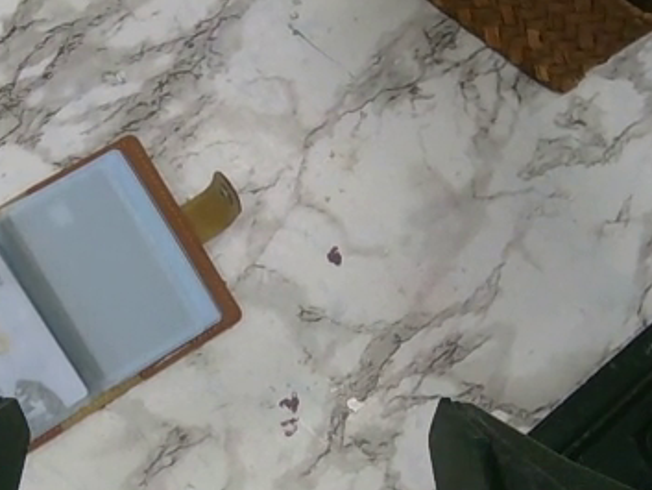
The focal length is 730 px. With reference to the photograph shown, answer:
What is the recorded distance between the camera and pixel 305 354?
1.198 feet

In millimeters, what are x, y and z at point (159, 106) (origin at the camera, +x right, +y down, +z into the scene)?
(-83, -69, 364)

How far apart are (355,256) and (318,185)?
4.1 centimetres

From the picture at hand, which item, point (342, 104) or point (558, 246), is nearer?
point (342, 104)

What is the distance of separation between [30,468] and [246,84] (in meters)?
0.218

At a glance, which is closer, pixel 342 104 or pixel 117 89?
pixel 117 89

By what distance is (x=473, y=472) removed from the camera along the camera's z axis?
0.424ft

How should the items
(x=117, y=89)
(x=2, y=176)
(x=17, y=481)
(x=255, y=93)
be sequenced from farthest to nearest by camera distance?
(x=255, y=93)
(x=117, y=89)
(x=2, y=176)
(x=17, y=481)

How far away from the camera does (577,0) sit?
0.375 m

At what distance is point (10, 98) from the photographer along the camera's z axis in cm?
34.1

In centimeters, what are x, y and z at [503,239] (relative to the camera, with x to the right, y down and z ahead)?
(9.7, -0.2, 41.4)

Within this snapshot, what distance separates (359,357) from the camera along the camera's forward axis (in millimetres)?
374

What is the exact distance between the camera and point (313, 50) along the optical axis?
39.7cm

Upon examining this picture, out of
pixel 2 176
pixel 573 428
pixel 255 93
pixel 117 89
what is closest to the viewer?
pixel 2 176

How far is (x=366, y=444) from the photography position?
367 mm

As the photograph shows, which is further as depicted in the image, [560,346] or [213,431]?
[560,346]

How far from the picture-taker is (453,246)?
1.324 ft

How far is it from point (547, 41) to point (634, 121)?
0.294 feet

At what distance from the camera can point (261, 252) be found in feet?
1.205

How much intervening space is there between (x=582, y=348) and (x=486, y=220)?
0.299ft

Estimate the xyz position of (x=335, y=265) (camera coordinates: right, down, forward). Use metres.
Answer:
(0.004, 0.011, 0.379)

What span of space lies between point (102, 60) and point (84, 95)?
0.021 m

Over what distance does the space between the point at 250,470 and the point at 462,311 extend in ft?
0.469
